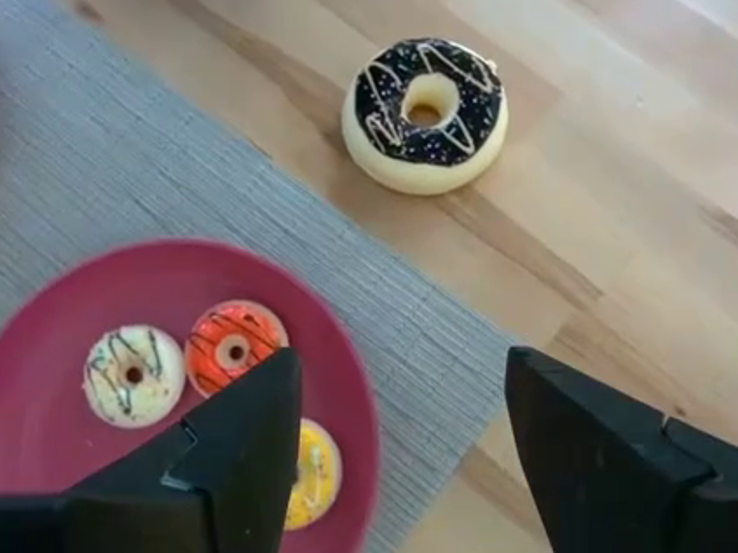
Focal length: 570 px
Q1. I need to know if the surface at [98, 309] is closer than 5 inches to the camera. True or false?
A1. false

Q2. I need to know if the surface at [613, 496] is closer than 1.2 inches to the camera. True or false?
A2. false

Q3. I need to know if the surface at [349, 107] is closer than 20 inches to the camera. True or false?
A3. true

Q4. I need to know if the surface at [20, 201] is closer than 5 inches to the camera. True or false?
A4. false

